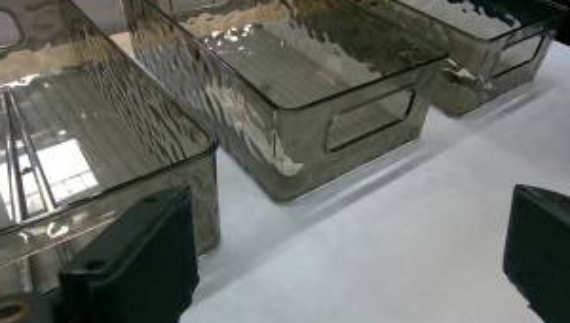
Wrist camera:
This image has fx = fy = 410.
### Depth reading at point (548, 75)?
44.6 cm

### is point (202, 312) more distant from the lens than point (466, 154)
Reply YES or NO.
NO

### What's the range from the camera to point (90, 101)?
35.8 cm

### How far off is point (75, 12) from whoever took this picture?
33.0 cm

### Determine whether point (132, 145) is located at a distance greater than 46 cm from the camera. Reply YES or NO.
NO

